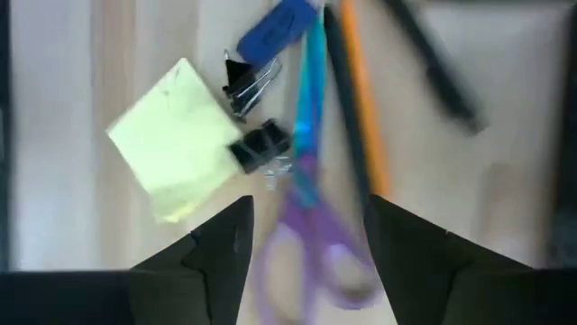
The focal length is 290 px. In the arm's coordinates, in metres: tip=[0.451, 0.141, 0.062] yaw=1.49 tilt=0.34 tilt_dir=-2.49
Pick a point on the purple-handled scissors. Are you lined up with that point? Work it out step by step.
Purple-handled scissors: at (306, 195)
Where the gripper would land: (332, 179)
Gap right in the picture ≈ -0.015 m
Gap up in the picture ≈ -0.010 m
Picture right, in the arm's axes = (cos(yaw), sin(yaw)) = (cos(1.49), sin(1.49)) = (0.081, 0.997)
Picture up, in the arm's axes = (-sin(yaw), cos(yaw)) = (-0.997, 0.081)
Move = gap right × picture right + gap up × picture up = -0.015 × (0.081, 0.997) + (-0.010) × (-0.997, 0.081) = (0.009, -0.016) m
Goal = tip + move = (0.451, 0.141) + (0.009, -0.016) = (0.460, 0.125) m
Length of the move = √(0.009² + (-0.016)²) = 0.018 m
Lined up (within 0.02 m)? 0.018 < 0.02, so yes
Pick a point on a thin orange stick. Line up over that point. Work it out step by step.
Thin orange stick: at (361, 107)
Where the gripper would land: (332, 179)
Gap right in the picture ≈ 0.018 m
Gap up in the picture ≈ 0.044 m
Picture right, in the arm's axes = (cos(yaw), sin(yaw)) = (cos(1.49), sin(1.49)) = (0.081, 0.997)
Picture up, in the arm's axes = (-sin(yaw), cos(yaw)) = (-0.997, 0.081)
Move = gap right × picture right + gap up × picture up = 0.018 × (0.081, 0.997) + 0.044 × (-0.997, 0.081) = (-0.042, 0.022) m
Goal = tip + move = (0.451, 0.141) + (-0.042, 0.022) = (0.409, 0.163) m
Length of the move = √((-0.042)² + 0.022²) = 0.047 m
Lined up before moving (within 0.02 m)? 0.047 ≥ 0.02, so no
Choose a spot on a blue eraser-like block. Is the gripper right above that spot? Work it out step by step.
Blue eraser-like block: at (274, 26)
Where the gripper would land: (332, 179)
Gap right in the picture ≈ -0.032 m
Gap up in the picture ≈ 0.089 m
Picture right, in the arm's axes = (cos(yaw), sin(yaw)) = (cos(1.49), sin(1.49)) = (0.081, 0.997)
Picture up, in the arm's axes = (-sin(yaw), cos(yaw)) = (-0.997, 0.081)
Move = gap right × picture right + gap up × picture up = -0.032 × (0.081, 0.997) + 0.089 × (-0.997, 0.081) = (-0.091, -0.025) m
Goal = tip + move = (0.451, 0.141) + (-0.091, -0.025) = (0.360, 0.116) m
Length of the move = √((-0.091)² + (-0.025)²) = 0.094 m
Lined up (within 0.02 m)? 0.094 ≥ 0.02, so no
